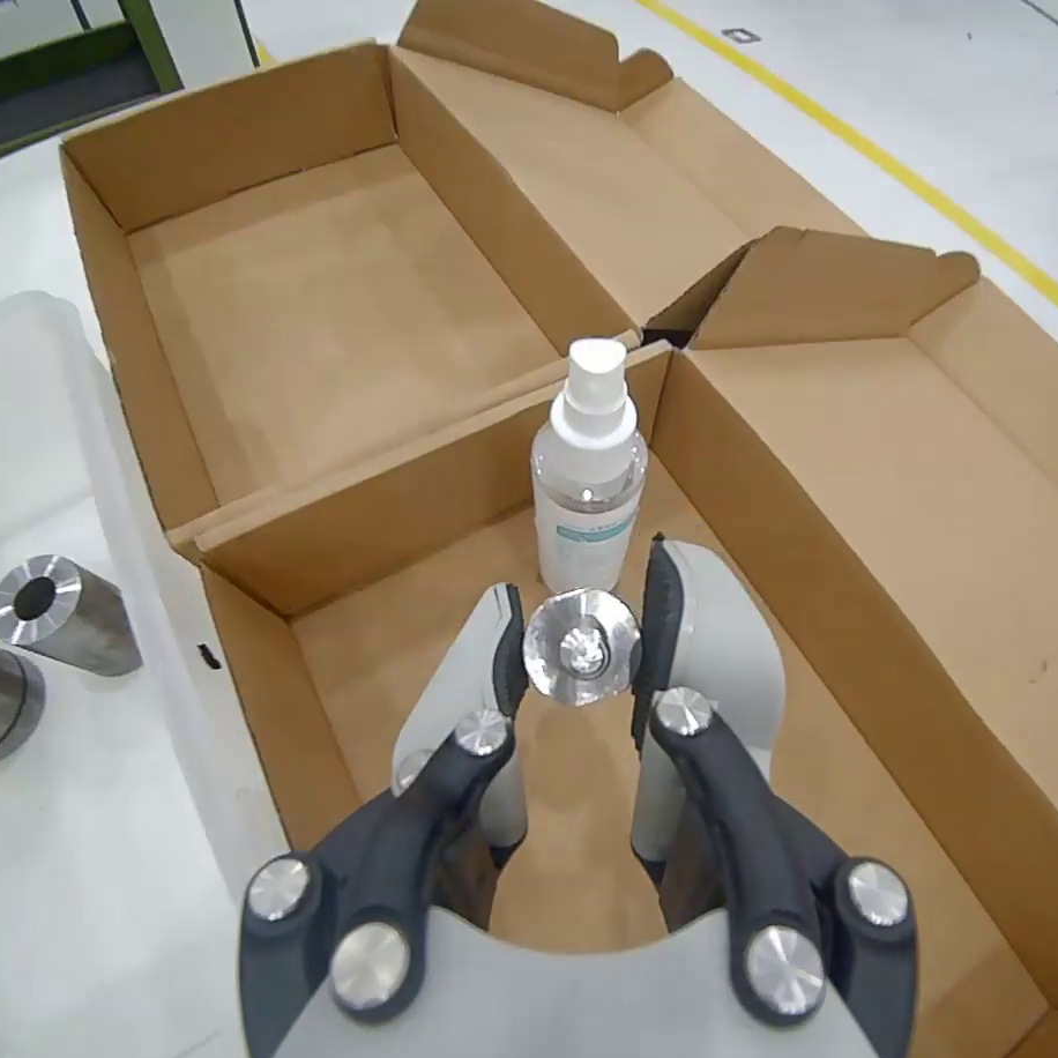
the white cap at column 596, row 386 span across	2.1 cm
the white cap at column 596, row 386 longest visible dimension	3.3 cm
depth at the white cap at column 596, row 386	14.8 cm
